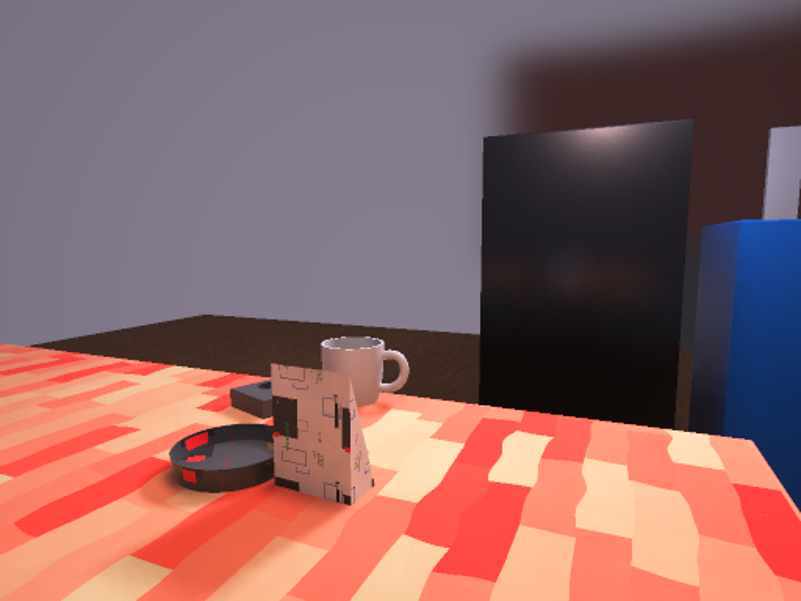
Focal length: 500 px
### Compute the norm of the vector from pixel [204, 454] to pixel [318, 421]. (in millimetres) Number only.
133

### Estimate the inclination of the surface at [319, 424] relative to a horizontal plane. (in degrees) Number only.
90

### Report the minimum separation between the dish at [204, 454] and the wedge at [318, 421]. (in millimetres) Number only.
5

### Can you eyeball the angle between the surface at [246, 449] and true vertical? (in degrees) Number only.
90

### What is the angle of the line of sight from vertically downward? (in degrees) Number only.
83

